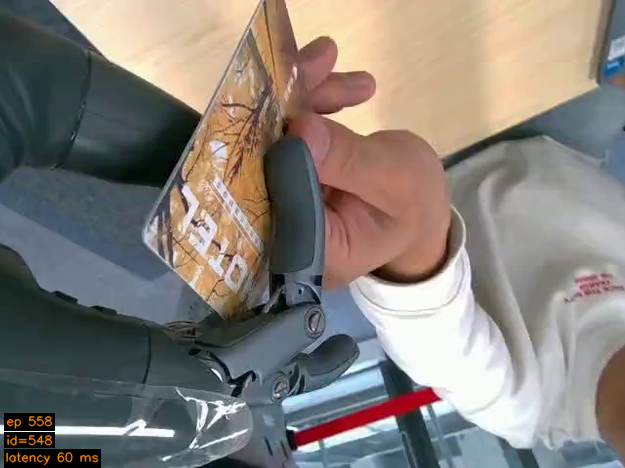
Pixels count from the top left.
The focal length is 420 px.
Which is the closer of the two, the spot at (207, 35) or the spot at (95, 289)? The spot at (207, 35)
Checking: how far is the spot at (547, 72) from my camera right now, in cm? About 51.9 centimeters
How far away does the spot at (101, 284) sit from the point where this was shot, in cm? About 196.2 centimeters
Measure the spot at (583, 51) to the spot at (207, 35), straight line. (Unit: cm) About 42.7 centimeters
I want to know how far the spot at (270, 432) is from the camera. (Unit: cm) About 108.7 centimeters
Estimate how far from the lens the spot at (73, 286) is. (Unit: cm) About 192.4 centimeters
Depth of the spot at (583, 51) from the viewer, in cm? About 50.5 centimeters
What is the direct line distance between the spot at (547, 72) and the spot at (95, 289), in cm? About 204.4 centimeters
